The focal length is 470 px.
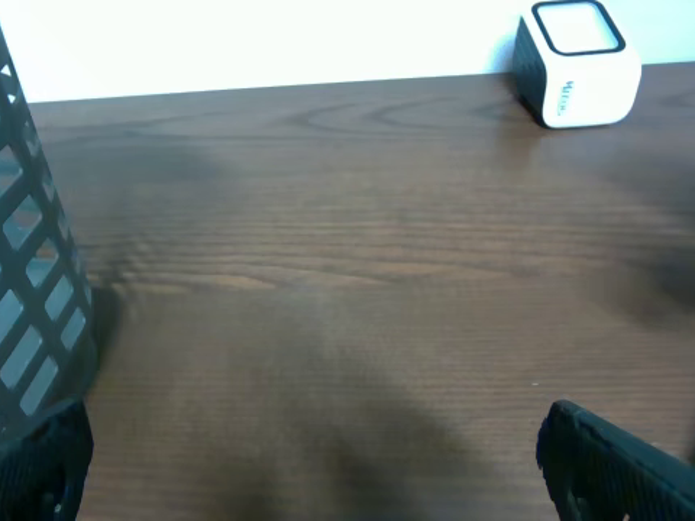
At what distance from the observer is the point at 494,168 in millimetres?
420

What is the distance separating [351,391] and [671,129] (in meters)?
0.415

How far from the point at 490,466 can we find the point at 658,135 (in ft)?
1.253

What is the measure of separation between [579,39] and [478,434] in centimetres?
38.8

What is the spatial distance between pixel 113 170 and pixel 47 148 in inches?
3.95

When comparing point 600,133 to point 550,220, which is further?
point 600,133

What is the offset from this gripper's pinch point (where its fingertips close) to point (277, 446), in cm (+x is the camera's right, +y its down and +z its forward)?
(-2.7, 6.0, 13.9)

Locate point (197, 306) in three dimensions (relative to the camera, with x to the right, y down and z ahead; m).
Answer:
(-0.099, 0.030, 0.303)

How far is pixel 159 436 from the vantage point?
0.775ft

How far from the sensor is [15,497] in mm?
70

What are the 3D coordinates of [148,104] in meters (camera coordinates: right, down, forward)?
(-0.233, -0.182, 0.533)

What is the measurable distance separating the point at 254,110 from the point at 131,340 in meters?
0.317

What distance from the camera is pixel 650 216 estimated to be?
1.207 ft

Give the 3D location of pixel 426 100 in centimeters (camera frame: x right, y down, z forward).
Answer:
(8.5, -17.4, 51.9)

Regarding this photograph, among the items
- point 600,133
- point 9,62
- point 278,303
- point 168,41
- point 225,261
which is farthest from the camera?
point 168,41

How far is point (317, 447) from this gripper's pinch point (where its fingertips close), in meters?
0.152

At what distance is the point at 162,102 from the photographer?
53.5cm

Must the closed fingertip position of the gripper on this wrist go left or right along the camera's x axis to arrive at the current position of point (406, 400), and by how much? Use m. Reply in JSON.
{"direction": "right", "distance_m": 0.039}

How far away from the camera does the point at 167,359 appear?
0.272m

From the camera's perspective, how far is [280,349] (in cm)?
27.8

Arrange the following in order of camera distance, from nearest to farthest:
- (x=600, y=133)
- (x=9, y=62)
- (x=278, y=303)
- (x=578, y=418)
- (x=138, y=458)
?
(x=578, y=418) → (x=9, y=62) → (x=138, y=458) → (x=278, y=303) → (x=600, y=133)

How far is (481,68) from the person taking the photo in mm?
566

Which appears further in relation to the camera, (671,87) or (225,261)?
(671,87)

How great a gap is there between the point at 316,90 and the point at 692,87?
405 mm

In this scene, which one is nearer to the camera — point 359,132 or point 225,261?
point 225,261

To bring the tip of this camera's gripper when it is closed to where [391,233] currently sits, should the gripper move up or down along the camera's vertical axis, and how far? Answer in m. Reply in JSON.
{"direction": "up", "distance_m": 0.054}

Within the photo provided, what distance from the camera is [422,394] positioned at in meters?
0.257
